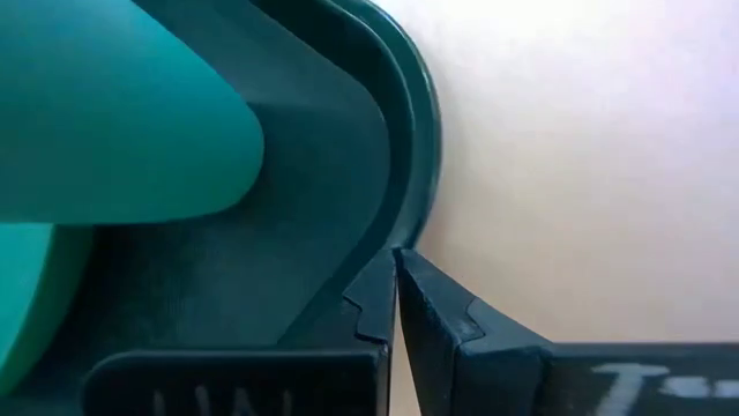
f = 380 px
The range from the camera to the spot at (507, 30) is 13.7 cm.
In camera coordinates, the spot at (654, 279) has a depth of 11.0 cm.
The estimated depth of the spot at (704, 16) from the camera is 11.5 cm.
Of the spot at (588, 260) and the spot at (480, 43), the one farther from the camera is the spot at (480, 43).
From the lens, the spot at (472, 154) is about 13.5 cm away.
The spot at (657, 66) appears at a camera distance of 11.7 cm.
